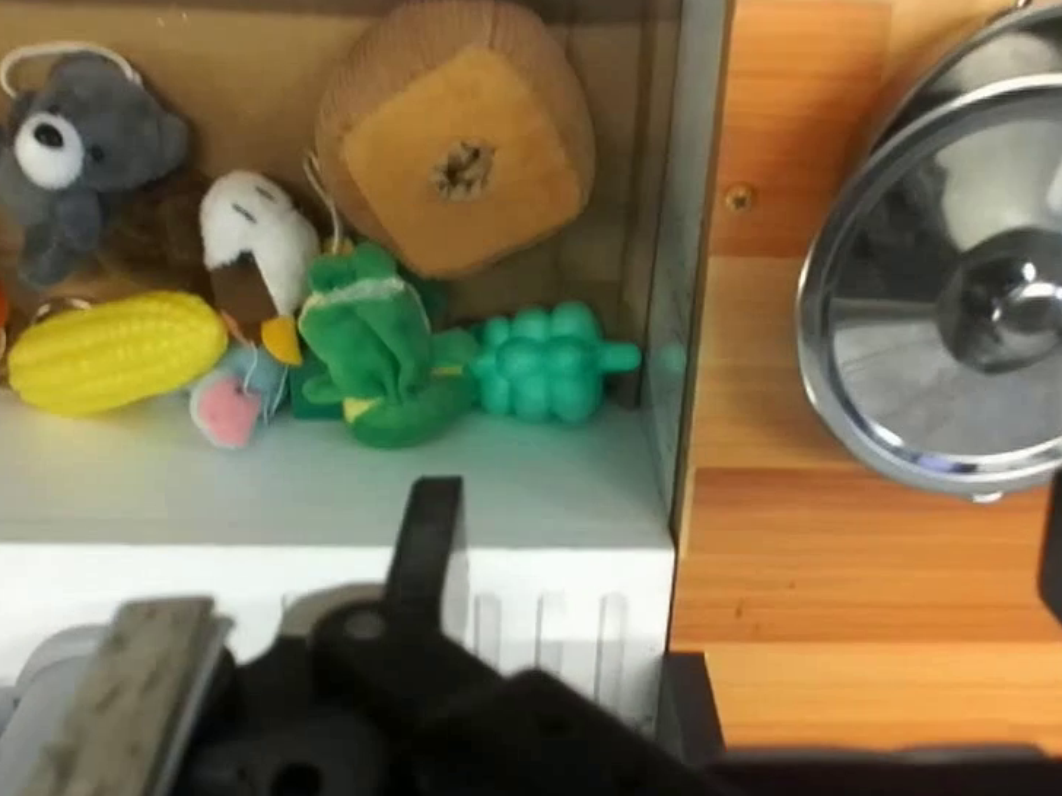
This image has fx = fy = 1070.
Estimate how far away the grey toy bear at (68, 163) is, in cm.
31.2
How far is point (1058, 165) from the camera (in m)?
0.24
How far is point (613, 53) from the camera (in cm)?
33.0
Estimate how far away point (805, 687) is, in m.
0.34
